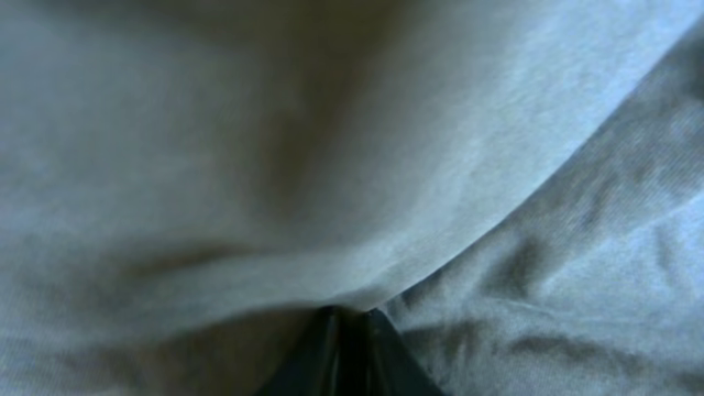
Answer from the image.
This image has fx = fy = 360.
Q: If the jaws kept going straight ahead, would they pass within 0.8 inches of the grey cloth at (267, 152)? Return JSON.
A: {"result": false}
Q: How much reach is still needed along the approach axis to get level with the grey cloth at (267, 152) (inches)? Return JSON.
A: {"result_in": 0.7}
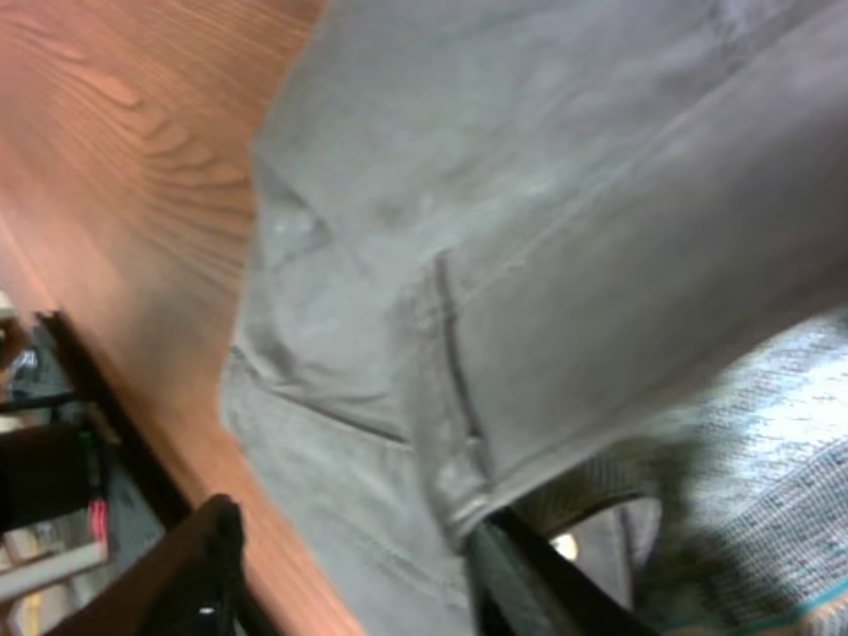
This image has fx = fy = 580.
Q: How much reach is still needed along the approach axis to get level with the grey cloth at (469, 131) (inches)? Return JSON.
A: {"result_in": 5.8}
